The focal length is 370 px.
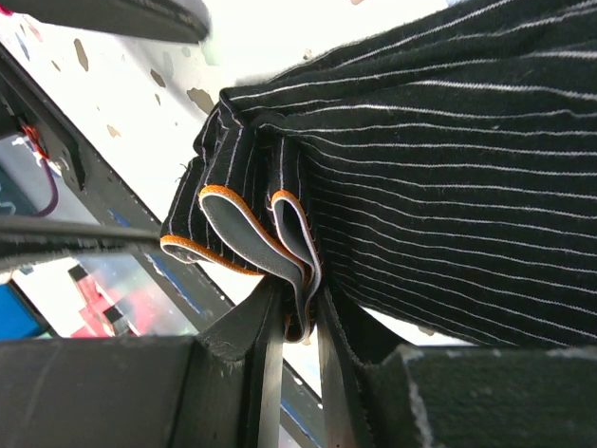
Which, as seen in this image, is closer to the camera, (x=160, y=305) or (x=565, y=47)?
(x=565, y=47)

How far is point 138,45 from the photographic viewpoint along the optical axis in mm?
164

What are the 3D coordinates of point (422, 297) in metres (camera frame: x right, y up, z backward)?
(0.037, -0.022, -0.109)

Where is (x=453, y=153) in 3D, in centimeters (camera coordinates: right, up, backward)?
(3.4, 1.5, -8.1)

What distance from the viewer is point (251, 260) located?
10.7 centimetres

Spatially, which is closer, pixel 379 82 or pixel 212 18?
pixel 379 82

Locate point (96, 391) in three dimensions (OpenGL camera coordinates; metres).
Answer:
(-0.017, -0.014, -0.031)

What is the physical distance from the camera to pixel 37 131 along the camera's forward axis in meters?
0.333

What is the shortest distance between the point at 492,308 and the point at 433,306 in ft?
0.056

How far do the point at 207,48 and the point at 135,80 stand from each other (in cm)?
6.9

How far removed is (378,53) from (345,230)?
5.1 centimetres

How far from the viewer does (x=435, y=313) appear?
0.110 m

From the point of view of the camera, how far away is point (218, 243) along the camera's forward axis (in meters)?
0.116

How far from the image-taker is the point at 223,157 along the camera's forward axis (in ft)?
0.335

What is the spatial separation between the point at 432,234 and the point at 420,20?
0.050m

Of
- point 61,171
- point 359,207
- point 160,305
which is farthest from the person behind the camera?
point 160,305

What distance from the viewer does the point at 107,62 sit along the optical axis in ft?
0.637

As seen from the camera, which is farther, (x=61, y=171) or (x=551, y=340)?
(x=61, y=171)

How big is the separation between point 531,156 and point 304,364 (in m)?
0.203

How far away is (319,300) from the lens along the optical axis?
0.364 ft

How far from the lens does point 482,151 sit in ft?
0.253

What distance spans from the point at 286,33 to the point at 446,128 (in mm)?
57

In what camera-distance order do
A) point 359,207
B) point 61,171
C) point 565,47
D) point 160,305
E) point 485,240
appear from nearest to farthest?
point 565,47 → point 485,240 → point 359,207 → point 61,171 → point 160,305
